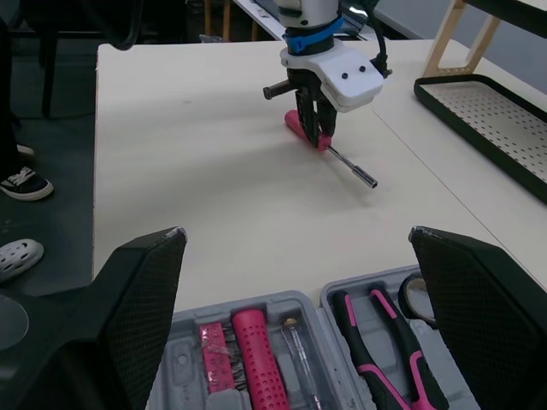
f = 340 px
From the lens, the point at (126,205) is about 33.3 cm away.
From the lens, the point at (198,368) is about 22.8 cm away.
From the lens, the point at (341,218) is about 34.3 cm away.
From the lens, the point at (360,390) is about 21.7 cm away.
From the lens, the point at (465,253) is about 7.5 cm away.
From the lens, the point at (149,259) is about 7.3 cm away.
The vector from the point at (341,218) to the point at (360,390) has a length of 16.7 cm.
